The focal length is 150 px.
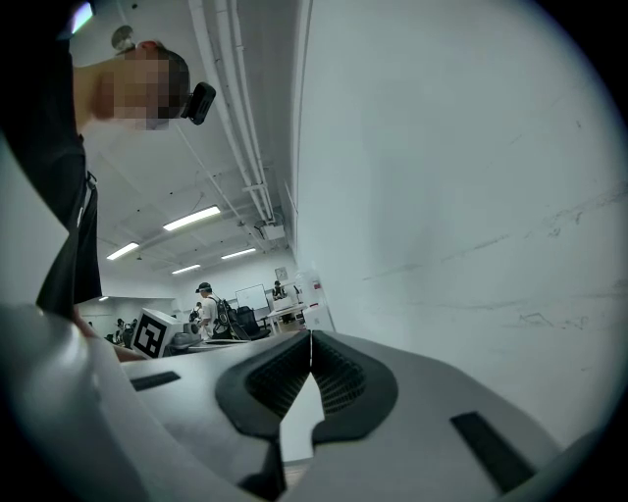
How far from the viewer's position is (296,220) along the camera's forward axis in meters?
2.208

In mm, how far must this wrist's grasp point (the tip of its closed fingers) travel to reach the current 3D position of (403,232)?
353

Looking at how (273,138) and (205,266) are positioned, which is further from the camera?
(205,266)

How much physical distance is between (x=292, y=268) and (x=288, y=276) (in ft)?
0.966

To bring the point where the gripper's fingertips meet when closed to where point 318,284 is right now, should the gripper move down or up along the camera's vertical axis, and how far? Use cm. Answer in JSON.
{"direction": "down", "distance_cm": 33.8}

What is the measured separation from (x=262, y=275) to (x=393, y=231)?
478.3cm

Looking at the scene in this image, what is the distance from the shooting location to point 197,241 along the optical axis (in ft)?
12.559

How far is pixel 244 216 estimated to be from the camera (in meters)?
3.443

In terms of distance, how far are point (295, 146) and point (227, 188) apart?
231.2cm

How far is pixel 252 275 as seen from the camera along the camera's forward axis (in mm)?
4643

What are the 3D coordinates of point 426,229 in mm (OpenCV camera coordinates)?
(245, -50, 275)

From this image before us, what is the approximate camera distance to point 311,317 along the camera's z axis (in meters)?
1.640

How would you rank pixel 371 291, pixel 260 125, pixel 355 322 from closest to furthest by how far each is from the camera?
pixel 371 291, pixel 355 322, pixel 260 125

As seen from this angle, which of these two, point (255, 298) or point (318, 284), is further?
point (255, 298)

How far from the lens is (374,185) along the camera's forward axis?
0.401 metres

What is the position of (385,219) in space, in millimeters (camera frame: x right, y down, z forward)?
(208, -99, 402)

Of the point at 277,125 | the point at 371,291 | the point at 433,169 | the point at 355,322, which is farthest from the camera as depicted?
the point at 277,125

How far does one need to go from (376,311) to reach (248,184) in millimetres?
2197

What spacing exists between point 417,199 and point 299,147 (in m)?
1.081

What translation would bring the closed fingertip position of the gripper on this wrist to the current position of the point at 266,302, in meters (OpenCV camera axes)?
(-1.600, 1.621, 4.610)

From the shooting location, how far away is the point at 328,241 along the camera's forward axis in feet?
3.379

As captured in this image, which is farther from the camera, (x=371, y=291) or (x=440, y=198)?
(x=371, y=291)

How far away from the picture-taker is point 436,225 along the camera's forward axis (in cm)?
24.7

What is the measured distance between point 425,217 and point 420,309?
24.5 centimetres

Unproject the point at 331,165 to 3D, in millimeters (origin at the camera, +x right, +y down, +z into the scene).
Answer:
(80, -412, 631)

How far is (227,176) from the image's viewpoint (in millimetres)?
2366

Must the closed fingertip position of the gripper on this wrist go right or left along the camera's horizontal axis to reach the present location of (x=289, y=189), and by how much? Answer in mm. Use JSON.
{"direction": "left", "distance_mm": 349}
